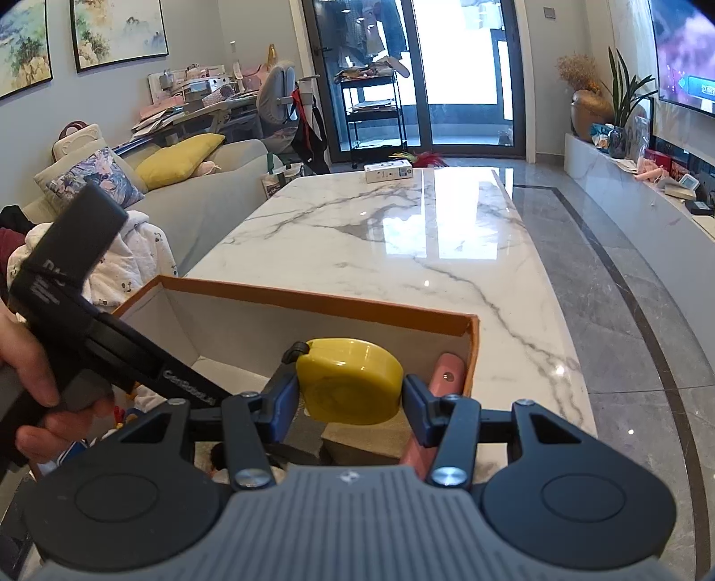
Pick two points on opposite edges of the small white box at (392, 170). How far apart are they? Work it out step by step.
True size: about 11.8 cm
Opposite edges: (365, 174), (412, 168)
Size in the image = sqrt((412 - 365)^2 + (174 - 168)^2) = 47 px
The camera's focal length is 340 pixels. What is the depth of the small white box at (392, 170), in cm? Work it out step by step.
Distance from the camera = focal length * true size / size in the image = 340 * 11.8 / 47 = 85.4 cm
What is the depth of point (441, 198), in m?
0.66
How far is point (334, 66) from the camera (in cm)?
238.1
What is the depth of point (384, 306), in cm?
20.7
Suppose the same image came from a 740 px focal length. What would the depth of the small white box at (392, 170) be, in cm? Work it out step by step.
Distance from the camera = focal length * true size / size in the image = 740 * 11.8 / 47 = 185.8 cm
